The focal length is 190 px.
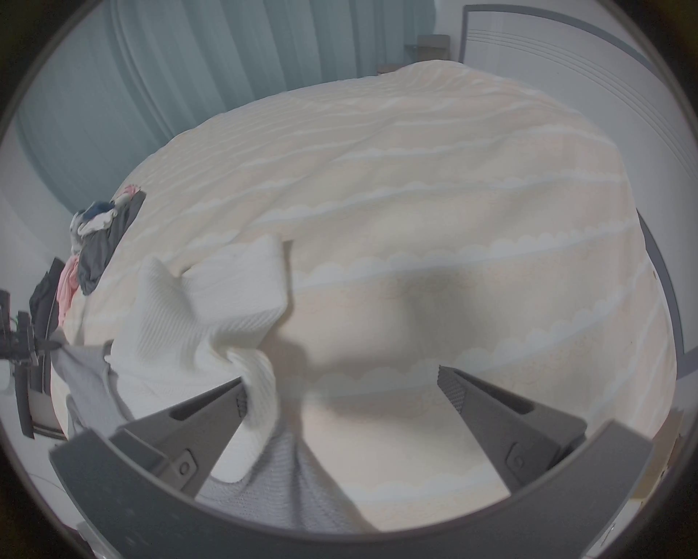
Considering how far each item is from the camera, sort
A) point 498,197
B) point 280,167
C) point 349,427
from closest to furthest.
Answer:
1. point 349,427
2. point 498,197
3. point 280,167

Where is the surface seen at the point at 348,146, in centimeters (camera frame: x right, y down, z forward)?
(0.0, -19.1, 23.3)

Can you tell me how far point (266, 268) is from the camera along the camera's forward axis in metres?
0.150

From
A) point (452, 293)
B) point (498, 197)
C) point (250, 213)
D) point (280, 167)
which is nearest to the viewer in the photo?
point (452, 293)

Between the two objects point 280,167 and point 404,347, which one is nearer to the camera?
point 404,347

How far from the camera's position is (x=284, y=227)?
0.169 meters

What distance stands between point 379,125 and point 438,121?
0.312 feet

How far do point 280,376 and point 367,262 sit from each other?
10.3cm

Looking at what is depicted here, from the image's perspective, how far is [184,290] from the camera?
0.470ft

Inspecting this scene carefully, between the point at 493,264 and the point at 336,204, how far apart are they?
0.148 metres

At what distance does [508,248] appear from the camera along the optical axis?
12.5 cm

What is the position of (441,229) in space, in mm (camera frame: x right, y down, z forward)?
(77, -41, 142)

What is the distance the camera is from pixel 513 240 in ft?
0.415

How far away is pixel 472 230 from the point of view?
13.7cm

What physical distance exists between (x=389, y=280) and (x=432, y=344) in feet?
0.173

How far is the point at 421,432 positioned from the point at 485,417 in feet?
0.196

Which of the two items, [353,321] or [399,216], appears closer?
[353,321]

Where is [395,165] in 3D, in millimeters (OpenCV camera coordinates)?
(53, -128, 186)

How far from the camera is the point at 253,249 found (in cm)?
15.8

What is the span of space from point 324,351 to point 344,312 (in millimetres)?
30

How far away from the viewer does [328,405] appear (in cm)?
10.6

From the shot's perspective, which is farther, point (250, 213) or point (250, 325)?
point (250, 213)

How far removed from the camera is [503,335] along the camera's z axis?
103mm
